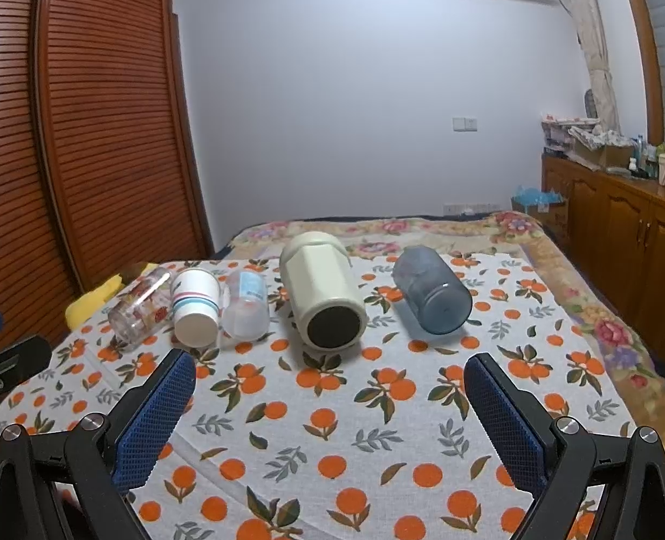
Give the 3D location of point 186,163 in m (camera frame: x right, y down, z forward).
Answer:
(-0.659, -0.476, 1.339)

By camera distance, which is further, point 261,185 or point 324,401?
point 261,185

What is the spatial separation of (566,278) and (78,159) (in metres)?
1.550

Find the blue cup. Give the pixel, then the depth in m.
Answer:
[432,290], 0.324 m

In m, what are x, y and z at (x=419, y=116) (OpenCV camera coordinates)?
(0.586, -1.018, 1.993)

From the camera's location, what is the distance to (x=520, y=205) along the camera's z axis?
5.749 ft

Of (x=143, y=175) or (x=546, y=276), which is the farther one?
(x=143, y=175)

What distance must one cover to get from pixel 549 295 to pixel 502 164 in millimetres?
2046

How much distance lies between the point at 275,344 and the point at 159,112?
4.066 feet

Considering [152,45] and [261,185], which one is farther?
[261,185]

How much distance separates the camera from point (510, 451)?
0.073 m

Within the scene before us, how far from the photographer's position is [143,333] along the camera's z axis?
0.369 metres

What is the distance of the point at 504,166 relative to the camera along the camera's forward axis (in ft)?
6.673

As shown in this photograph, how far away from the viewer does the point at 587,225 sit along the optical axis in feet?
4.725

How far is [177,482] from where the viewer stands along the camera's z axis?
0.650 feet

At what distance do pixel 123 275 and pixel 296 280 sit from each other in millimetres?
606

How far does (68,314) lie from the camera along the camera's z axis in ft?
1.922

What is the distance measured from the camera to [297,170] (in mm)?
2269
